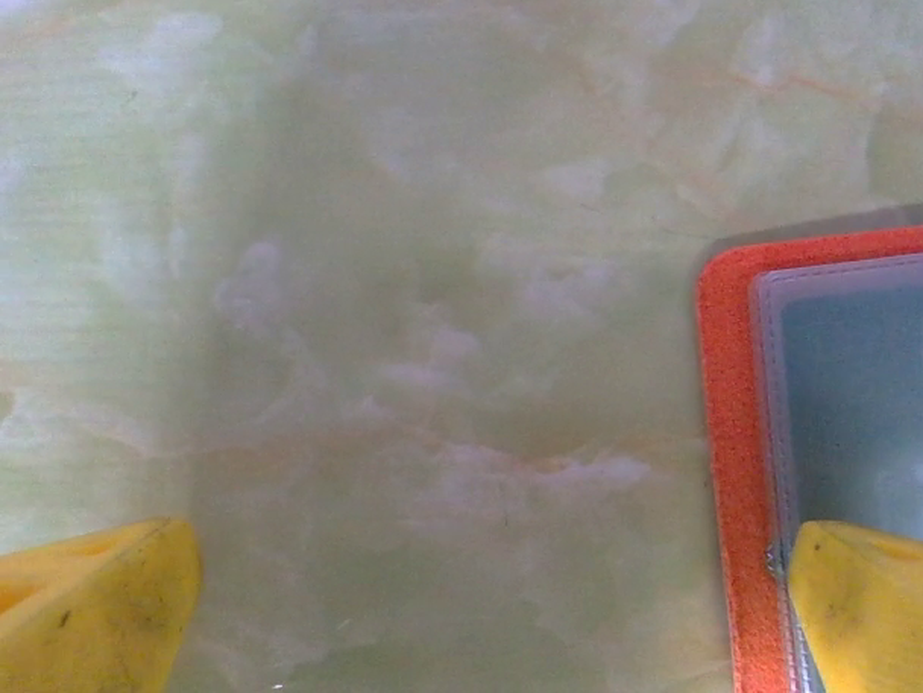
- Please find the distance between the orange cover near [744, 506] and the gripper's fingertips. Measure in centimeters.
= 4.2
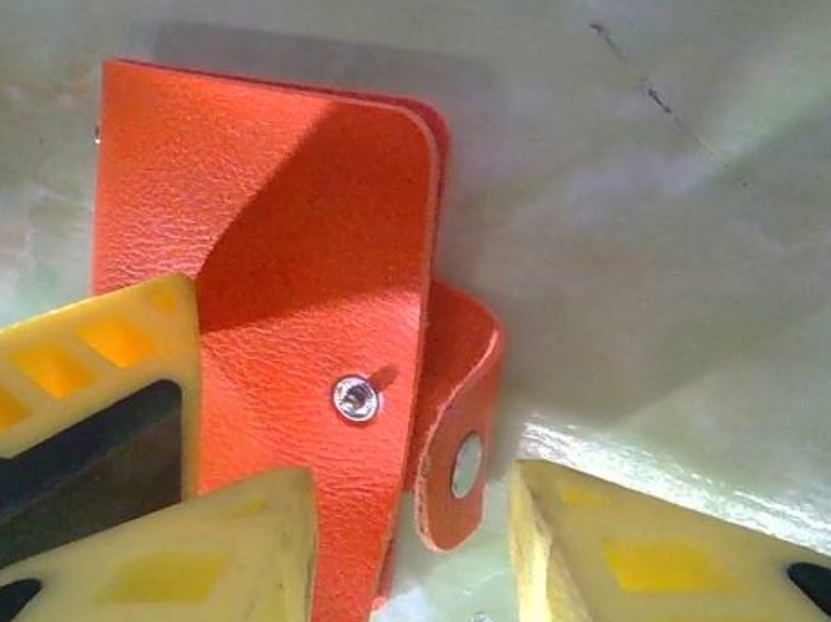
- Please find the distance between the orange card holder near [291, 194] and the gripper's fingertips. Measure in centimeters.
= 5.2
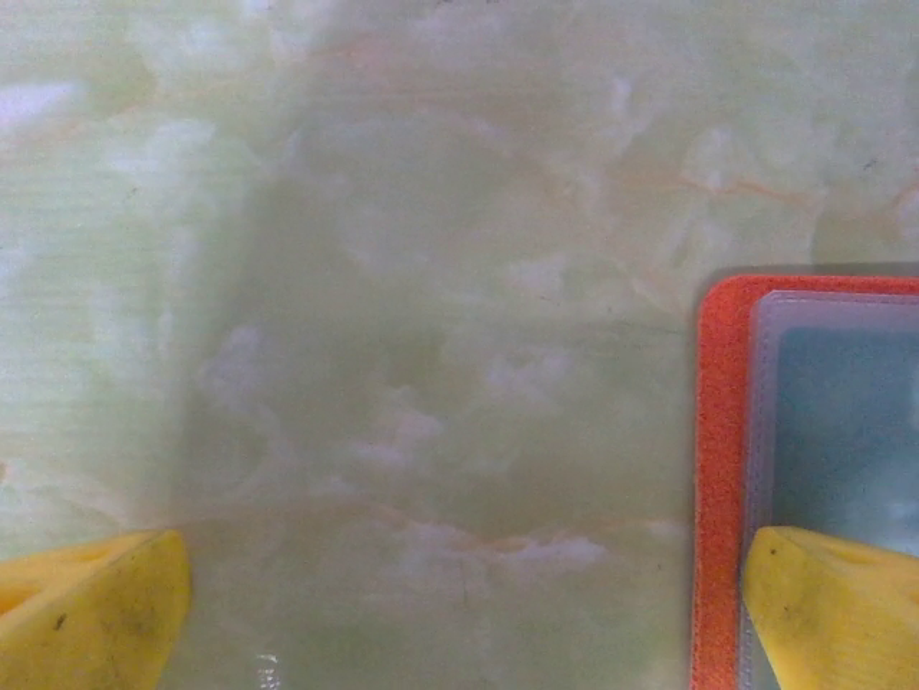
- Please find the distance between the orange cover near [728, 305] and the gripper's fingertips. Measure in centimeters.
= 5.9
